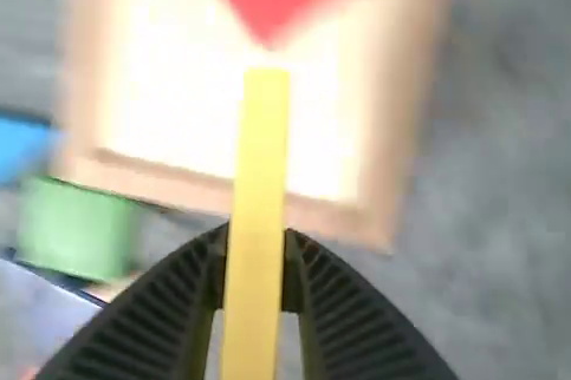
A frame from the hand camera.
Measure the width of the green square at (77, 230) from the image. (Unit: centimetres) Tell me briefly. Maybe 4.3 cm.
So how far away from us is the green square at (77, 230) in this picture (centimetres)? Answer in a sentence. It's 20.9 cm away.
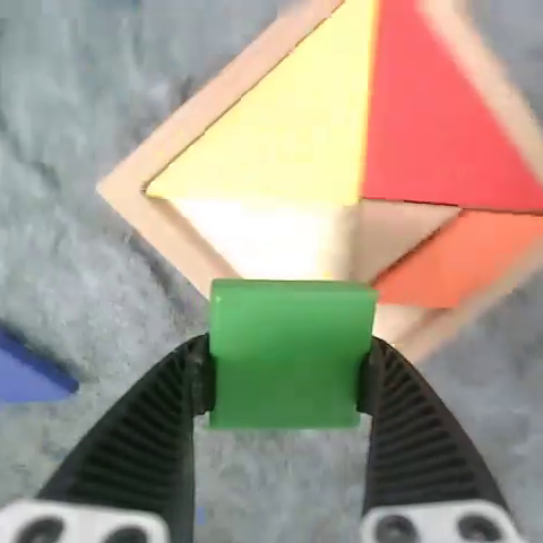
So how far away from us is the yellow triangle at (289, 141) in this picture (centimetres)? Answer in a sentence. It's 16.2 cm away.
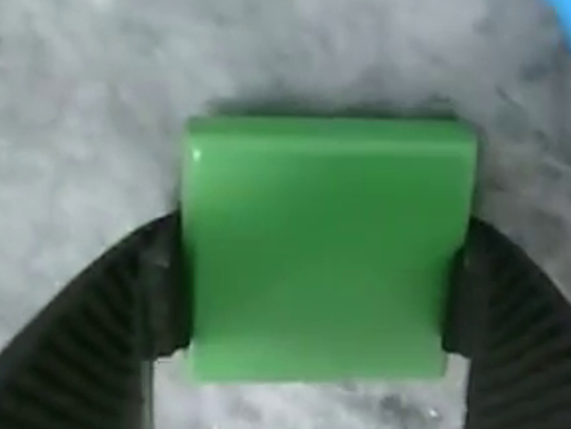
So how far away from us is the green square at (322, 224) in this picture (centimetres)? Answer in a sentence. It's 10.9 cm away.
